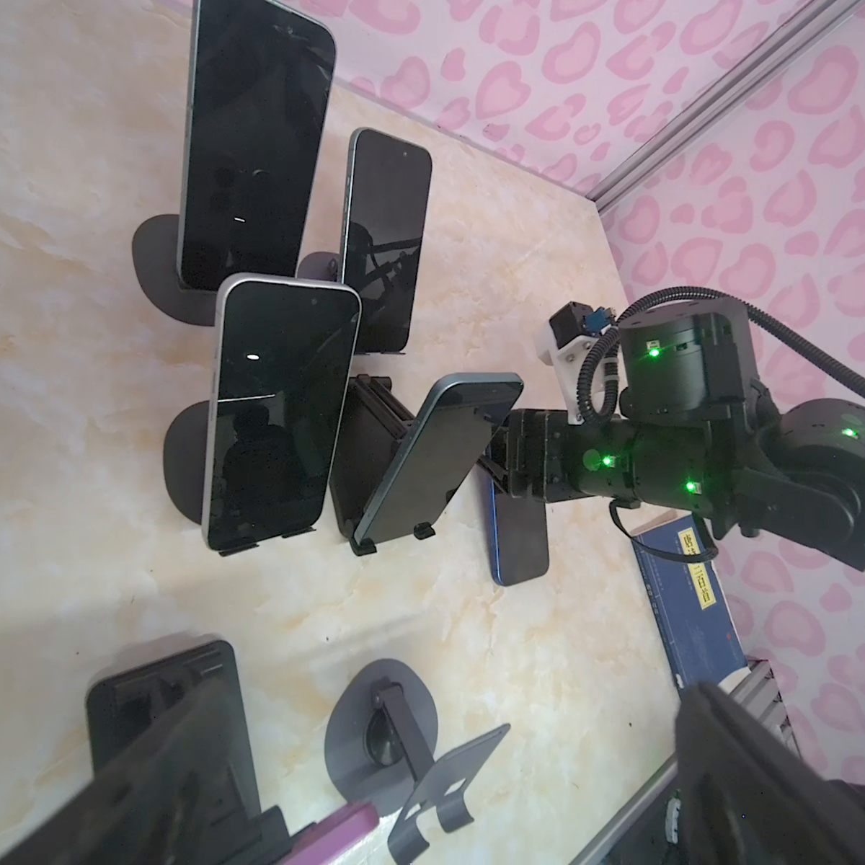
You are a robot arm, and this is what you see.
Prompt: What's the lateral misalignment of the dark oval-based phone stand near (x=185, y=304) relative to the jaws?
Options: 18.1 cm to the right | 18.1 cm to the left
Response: 18.1 cm to the left

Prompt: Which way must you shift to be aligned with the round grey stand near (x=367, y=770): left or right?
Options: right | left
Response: left

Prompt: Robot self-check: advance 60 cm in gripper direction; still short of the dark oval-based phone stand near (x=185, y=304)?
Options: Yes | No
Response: No

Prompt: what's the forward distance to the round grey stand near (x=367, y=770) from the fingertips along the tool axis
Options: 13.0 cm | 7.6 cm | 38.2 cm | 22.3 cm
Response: 13.0 cm

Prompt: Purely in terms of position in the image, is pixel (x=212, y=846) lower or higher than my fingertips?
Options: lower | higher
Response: lower

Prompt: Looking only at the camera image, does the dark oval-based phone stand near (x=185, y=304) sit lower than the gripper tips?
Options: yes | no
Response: no

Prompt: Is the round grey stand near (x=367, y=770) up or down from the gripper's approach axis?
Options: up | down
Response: down

